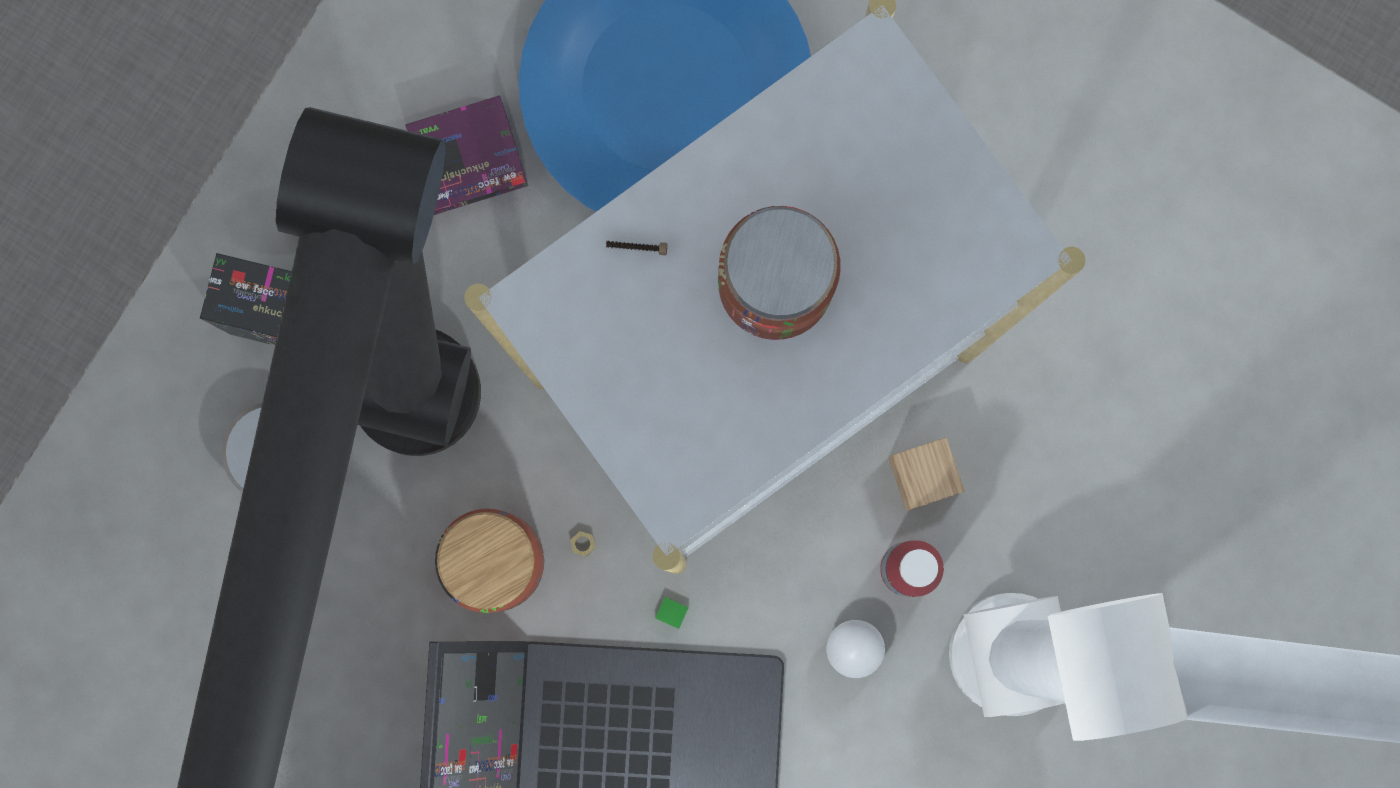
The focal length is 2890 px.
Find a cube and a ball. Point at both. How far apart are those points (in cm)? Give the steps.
Cube: pixel (926, 474), depth ≈ 240.9 cm
Ball: pixel (855, 649), depth ≈ 239.9 cm
Difference in the image plane ≈ 15.7 cm
Depth difference = 240.9 − 239.9 = 1.0 cm
Total distance = √(difference in the image plane² + depth difference²) = √(15.7² + 1.0²) = 15.7 cm
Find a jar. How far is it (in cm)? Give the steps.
Pixel: (489, 560)
Opposite edges: (435, 561), (543, 561)
Size in pixels = 543 − 435 = 108 px
Physical size ≈ 8.9 cm
Depth = focal length × physical size ÷ size in pixels = 2890 × 8.9 ÷ 108 = 238.2 cm
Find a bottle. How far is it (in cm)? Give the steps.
Pixel: (912, 568)
Opposite edges: (912, 540), (912, 596)
Size in pixels = 596 − 540 = 56 px
Physical size ≈ 4.5 cm
Depth = focal length × physical size ÷ size in pixels = 2890 × 4.5 ÷ 56 = 232.2 cm
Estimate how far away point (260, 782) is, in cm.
193.1
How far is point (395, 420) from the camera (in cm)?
232.8
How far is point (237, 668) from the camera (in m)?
1.902
